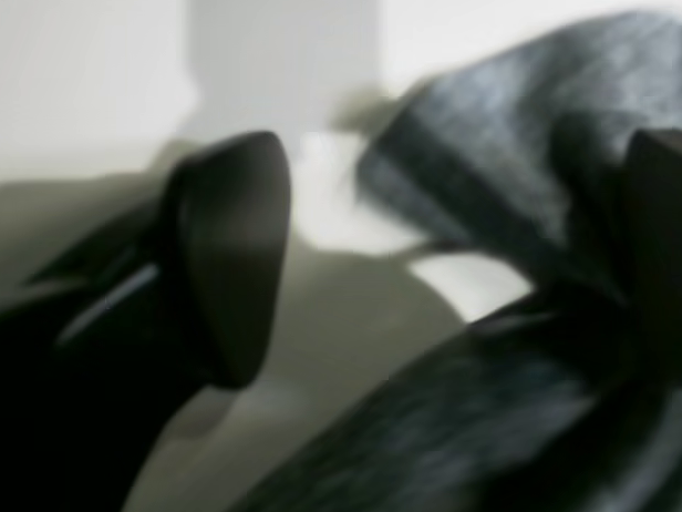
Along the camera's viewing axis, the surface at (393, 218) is 123 mm out.
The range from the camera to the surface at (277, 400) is 123 mm.
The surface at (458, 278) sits 118 mm from the camera.
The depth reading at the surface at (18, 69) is 129 mm.
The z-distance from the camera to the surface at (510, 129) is 109 mm.
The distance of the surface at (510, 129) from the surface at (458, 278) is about 31 mm.
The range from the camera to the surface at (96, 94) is 128 mm.
